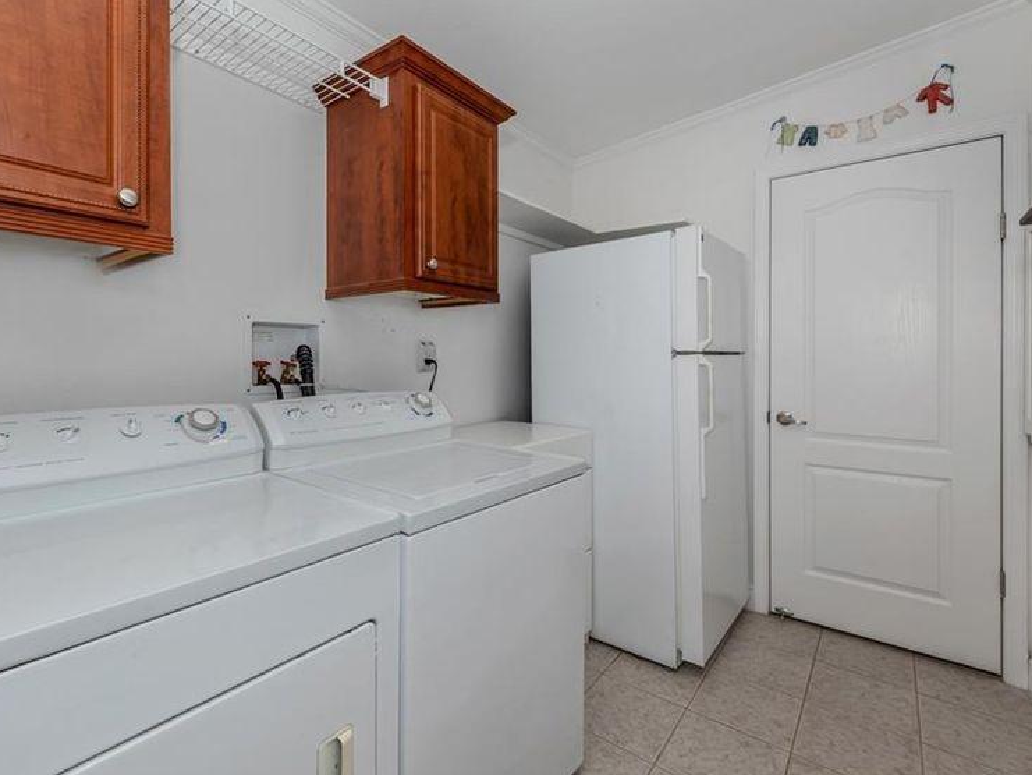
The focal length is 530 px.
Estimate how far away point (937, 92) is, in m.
2.13
